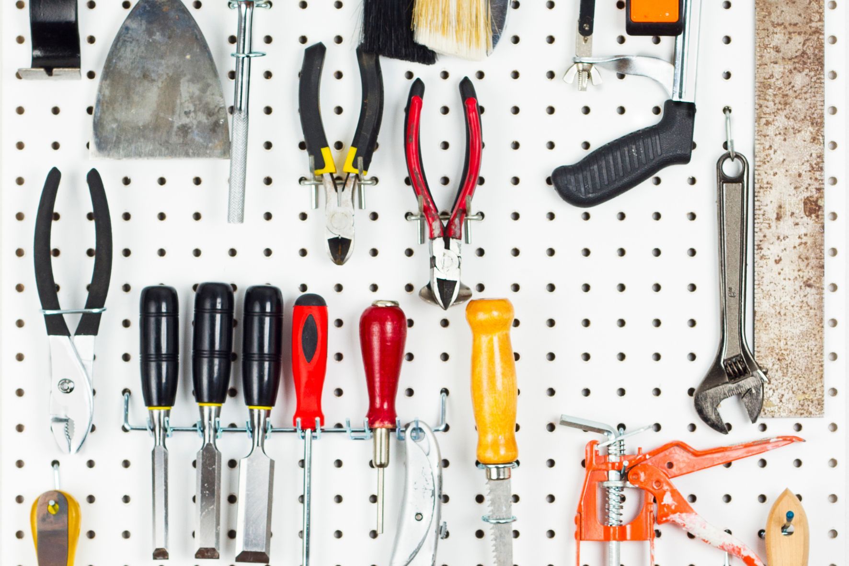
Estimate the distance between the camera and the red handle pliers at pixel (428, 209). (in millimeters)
The z-distance from the camera to the red handle pliers at pixel (428, 209) is 827 millimeters.
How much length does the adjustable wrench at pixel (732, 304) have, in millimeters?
The longest visible dimension of the adjustable wrench at pixel (732, 304) is 200 millimeters.
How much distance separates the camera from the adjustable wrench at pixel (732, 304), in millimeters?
The range from the camera to the adjustable wrench at pixel (732, 304) is 851 millimeters.
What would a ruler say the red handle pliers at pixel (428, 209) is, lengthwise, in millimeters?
At its longest, the red handle pliers at pixel (428, 209) measure roughly 158 millimeters.
